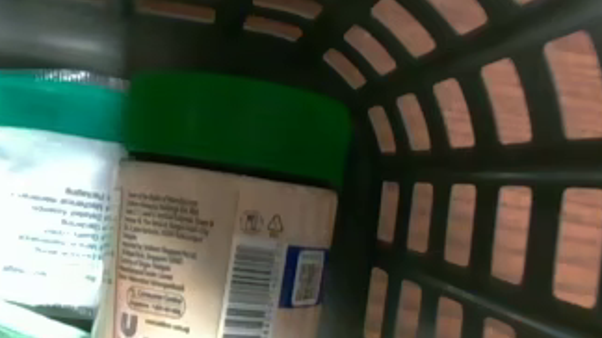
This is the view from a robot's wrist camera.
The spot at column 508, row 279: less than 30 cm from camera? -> yes
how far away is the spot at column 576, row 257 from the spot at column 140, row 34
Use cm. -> Somewhere around 15.3 cm.
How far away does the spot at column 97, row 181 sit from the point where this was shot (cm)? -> Approximately 20.2 cm.
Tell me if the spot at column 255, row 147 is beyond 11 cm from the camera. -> yes
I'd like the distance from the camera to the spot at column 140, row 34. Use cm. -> Depth: 20.8 cm.
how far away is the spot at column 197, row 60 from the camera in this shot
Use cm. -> 21.4 cm or so.
